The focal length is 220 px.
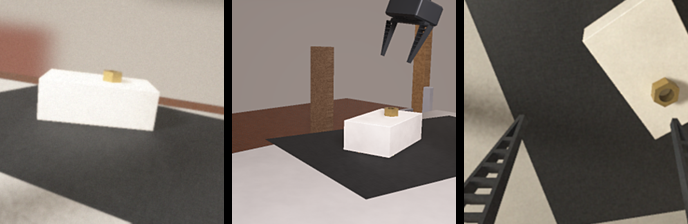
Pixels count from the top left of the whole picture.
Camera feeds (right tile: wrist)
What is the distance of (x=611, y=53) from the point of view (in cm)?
25.7

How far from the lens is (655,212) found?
0.542 meters

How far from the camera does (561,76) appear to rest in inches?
13.88

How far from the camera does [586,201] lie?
1.723ft

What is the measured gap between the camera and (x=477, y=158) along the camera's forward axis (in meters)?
0.463

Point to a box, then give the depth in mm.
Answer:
[651,57], 255 mm

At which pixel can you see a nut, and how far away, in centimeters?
(667, 97), 27.7 centimeters

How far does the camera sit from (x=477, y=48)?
338mm

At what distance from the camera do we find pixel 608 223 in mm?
571

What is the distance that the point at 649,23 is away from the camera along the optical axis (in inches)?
9.14
